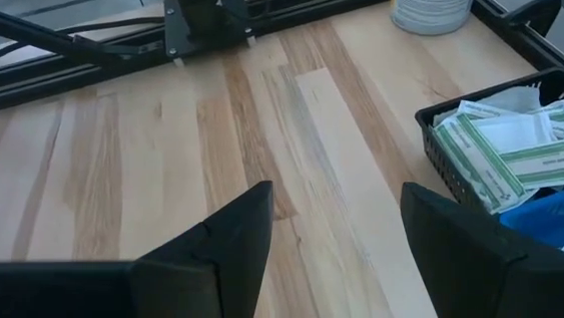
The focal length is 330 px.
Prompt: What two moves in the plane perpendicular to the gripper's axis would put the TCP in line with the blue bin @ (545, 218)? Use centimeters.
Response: 17.1 centimeters to the right, 8.7 centimeters down.

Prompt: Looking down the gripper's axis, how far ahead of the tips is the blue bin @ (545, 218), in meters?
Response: 0.113 meters.

